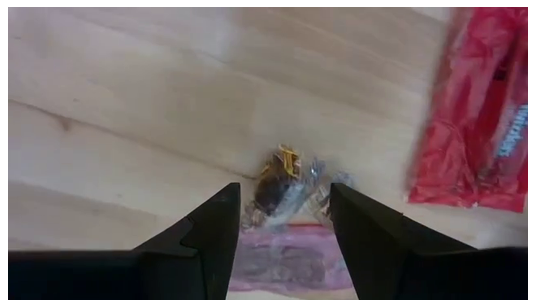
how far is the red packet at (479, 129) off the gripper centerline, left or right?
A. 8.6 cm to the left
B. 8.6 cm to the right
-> B. 8.6 cm to the right
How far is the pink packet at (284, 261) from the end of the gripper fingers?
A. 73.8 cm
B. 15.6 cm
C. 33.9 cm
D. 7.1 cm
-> D. 7.1 cm
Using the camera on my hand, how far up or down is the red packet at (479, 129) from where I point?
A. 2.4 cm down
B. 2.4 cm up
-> B. 2.4 cm up
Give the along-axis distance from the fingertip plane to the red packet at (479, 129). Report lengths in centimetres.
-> 1.9 cm
